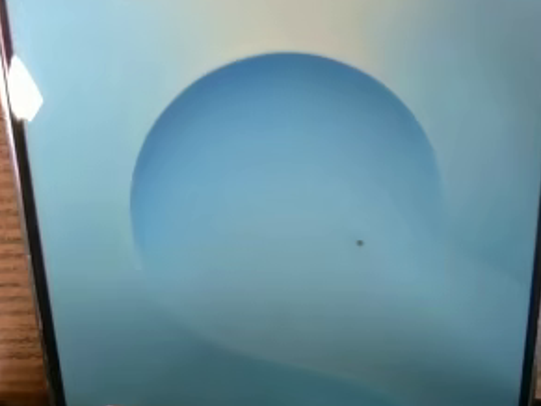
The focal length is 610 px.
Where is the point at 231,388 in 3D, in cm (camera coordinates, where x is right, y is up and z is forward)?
(-0.6, -2.6, 8.5)

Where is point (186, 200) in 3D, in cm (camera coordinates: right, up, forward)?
(-1.1, 0.0, 7.8)

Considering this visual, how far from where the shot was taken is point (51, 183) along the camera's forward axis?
78 millimetres

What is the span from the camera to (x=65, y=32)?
0.07m

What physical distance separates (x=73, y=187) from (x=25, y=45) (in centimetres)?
1.8

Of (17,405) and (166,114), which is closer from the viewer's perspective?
(166,114)

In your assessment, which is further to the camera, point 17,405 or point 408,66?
point 17,405

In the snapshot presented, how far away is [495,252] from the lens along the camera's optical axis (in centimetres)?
8.1

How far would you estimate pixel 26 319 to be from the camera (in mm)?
92

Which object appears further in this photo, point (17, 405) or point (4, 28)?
point (17, 405)

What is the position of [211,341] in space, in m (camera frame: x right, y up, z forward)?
(-0.008, -0.019, 0.083)

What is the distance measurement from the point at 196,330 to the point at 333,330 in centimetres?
1.9

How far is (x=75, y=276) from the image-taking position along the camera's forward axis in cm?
8.1

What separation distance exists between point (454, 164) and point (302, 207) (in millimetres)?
20

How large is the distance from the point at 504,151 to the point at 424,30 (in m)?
0.02

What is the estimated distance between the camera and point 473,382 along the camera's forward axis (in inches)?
3.38

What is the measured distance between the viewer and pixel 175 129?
0.248 feet

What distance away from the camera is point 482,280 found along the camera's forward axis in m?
0.08

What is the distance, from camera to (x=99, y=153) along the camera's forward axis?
0.08m
